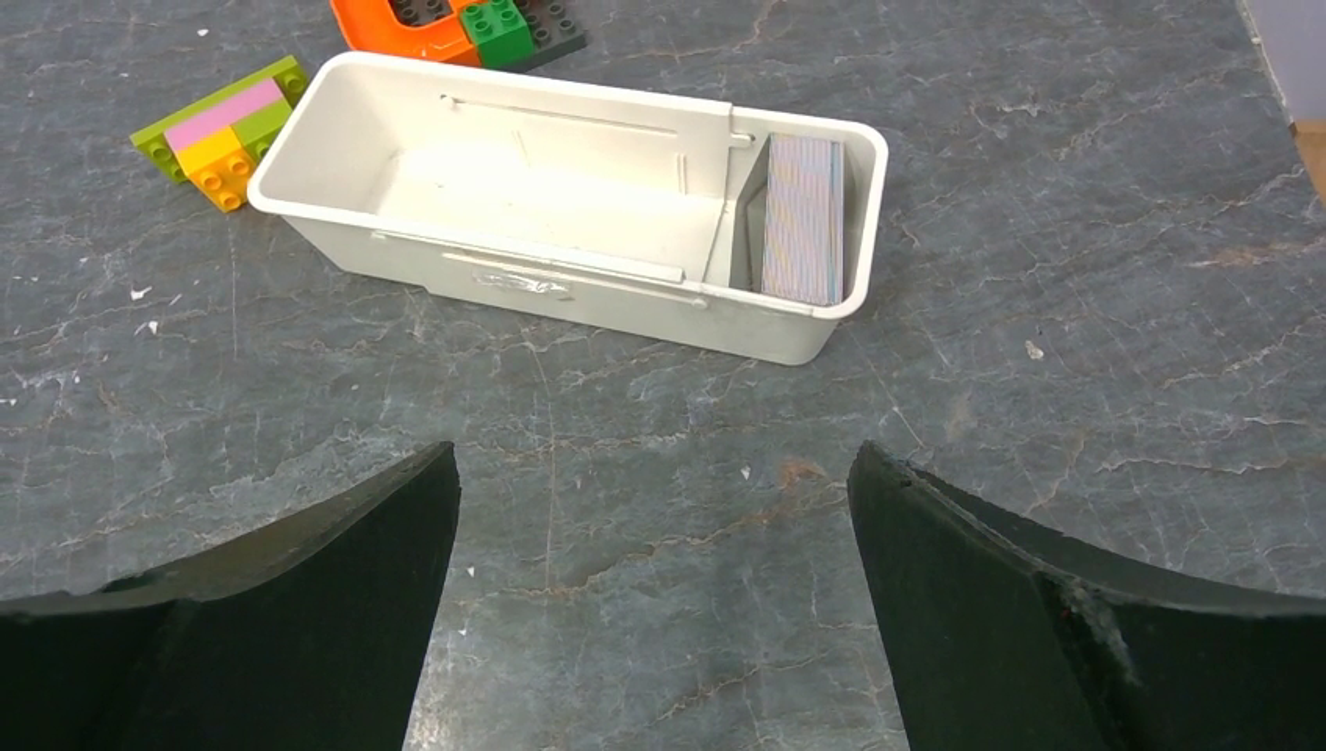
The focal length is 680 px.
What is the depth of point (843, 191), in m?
0.282
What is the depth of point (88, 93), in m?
0.424
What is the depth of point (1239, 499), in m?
0.273
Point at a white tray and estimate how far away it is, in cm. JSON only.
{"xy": [532, 194], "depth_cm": 35.8}
